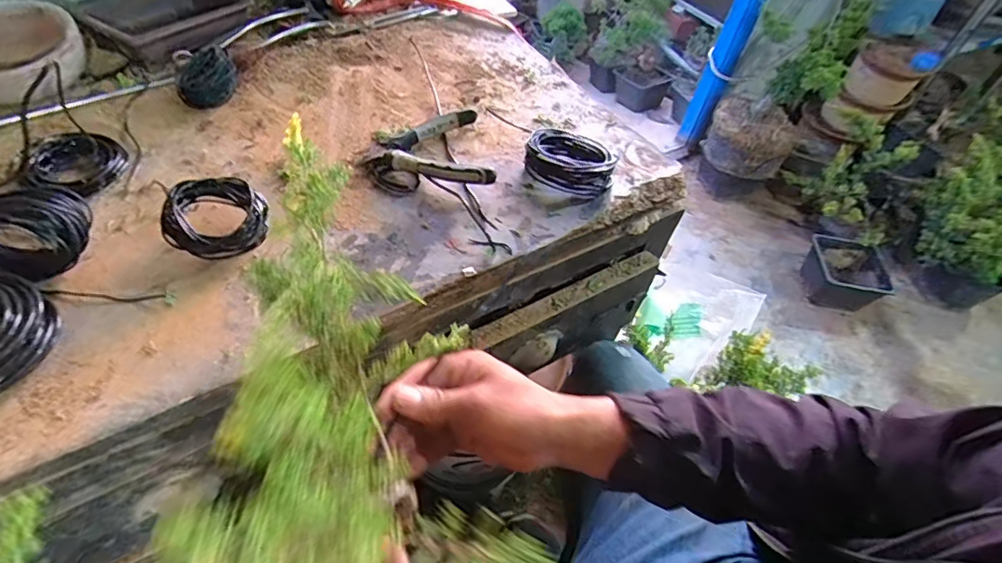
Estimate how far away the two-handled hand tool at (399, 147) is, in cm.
54.8
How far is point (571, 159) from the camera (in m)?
0.537
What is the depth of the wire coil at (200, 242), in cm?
44.6
